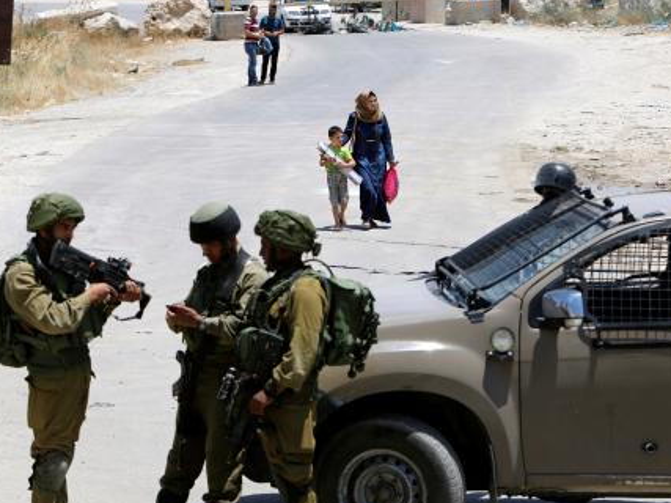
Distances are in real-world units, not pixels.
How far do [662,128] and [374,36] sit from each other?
21.4 meters

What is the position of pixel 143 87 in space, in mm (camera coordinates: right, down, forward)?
(-4045, -3465, 35036)

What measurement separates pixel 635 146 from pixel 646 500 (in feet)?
55.8

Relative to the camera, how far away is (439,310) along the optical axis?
23.7ft

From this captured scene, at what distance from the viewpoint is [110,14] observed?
44238 millimetres

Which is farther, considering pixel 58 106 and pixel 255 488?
pixel 58 106

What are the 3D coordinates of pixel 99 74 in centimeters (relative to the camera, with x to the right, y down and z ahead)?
(-504, -378, 3554)

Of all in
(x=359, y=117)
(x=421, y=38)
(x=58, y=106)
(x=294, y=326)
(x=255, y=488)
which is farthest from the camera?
(x=421, y=38)

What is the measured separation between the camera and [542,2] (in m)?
53.0

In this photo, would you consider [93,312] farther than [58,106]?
No

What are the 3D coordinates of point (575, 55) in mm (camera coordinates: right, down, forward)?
(5781, -4703, 39880)

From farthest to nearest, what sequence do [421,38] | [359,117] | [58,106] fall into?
[421,38]
[58,106]
[359,117]

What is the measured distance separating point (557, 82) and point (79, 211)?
27.7 m

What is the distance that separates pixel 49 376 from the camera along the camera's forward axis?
6937mm

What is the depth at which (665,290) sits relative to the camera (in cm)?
720

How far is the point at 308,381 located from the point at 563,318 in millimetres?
1121

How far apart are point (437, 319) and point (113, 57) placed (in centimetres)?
3357

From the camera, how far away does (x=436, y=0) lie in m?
54.9

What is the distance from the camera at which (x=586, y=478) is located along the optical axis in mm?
7104

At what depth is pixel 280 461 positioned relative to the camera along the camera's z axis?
687 cm

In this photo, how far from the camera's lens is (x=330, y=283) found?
6.81 m

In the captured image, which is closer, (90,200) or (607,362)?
(607,362)

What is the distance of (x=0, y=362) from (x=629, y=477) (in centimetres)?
272
